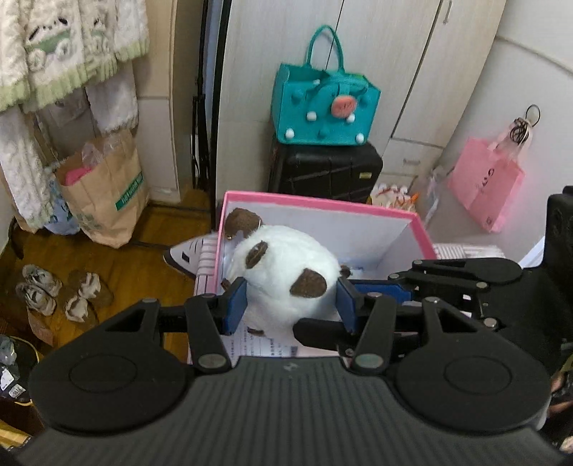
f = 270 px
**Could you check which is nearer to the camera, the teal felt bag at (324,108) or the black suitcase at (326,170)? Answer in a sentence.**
Of the teal felt bag at (324,108) and the black suitcase at (326,170), nearest the camera position is the teal felt bag.

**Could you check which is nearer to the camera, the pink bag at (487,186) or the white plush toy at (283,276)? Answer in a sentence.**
Of the pink bag at (487,186) and the white plush toy at (283,276), nearest the camera position is the white plush toy.

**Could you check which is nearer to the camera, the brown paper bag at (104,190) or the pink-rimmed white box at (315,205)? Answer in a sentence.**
Of the brown paper bag at (104,190) and the pink-rimmed white box at (315,205), nearest the camera position is the pink-rimmed white box.

